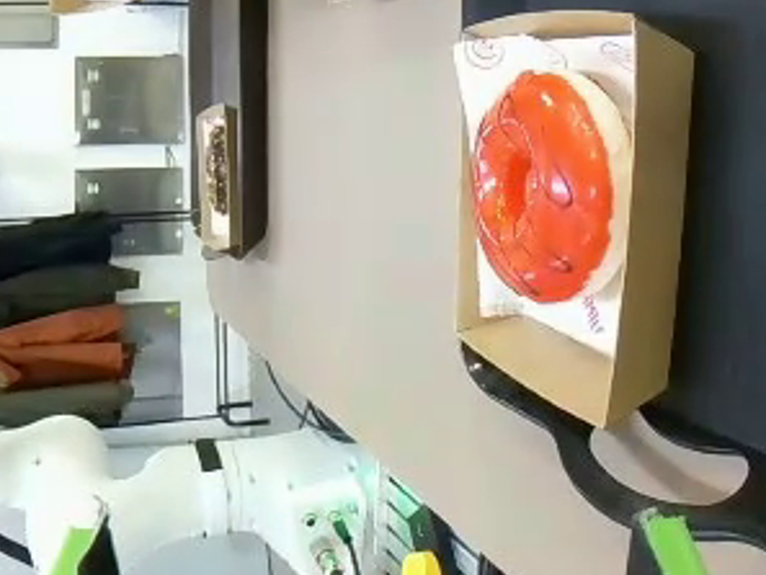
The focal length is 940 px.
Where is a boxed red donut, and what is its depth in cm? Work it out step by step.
Location: (571, 94)
Edges: (556, 404), (576, 12)
Apparent span = √((576 - 556)² + (404 - 12)²) = 393 px
Physical span ≈ 15.1 cm
Depth = focal length × physical span / apparent span = 940 × 15.1 / 393 = 36.1 cm
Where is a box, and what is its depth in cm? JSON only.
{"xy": [594, 388], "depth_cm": 34.8}
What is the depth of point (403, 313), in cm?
59.6
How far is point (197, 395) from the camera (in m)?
4.542
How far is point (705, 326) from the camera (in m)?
0.317
